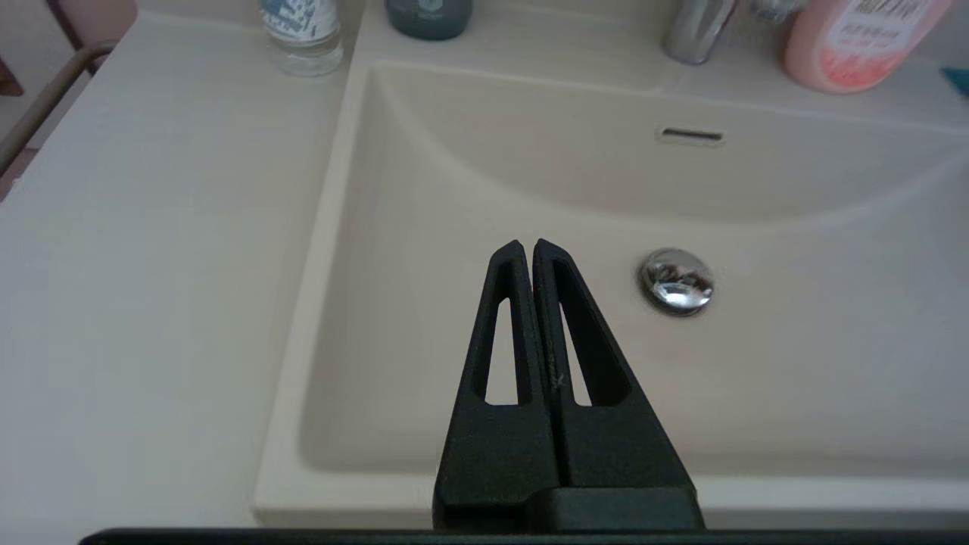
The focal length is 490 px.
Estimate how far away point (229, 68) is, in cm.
44.7
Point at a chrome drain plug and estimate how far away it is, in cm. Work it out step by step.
Pixel: (674, 275)
Opposite edges: (644, 261), (708, 303)
Span in pixels = √((708 - 644)² + (303 - 261)²) = 77 px
True span ≈ 6.9 cm
Depth = focal length × true span / span in pixels = 490 × 6.9 / 77 = 43.9 cm
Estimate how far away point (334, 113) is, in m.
0.436
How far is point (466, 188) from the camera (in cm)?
46.2
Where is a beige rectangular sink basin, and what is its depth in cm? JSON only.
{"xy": [805, 383], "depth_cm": 41.8}
